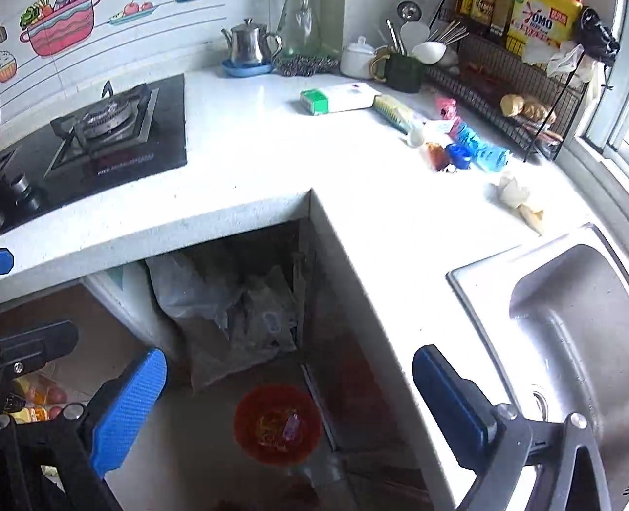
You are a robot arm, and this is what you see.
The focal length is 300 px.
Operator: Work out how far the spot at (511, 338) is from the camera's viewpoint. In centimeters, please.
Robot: About 23.4 centimeters
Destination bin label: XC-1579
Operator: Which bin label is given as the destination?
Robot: The destination bin label is XC-1579.
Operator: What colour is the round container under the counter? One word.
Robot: Red
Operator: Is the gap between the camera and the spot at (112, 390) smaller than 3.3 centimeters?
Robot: No
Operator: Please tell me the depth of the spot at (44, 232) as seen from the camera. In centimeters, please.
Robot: About 27.6 centimeters
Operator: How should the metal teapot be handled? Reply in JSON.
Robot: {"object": "metal teapot", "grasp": "by the handle", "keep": "upright", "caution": "may be hot or contain liquid"}
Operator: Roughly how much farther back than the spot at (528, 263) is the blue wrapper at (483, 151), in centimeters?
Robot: About 9.5 centimeters
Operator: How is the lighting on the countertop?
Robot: The countertop is brightly lit, with some of its white surface looking washed out.
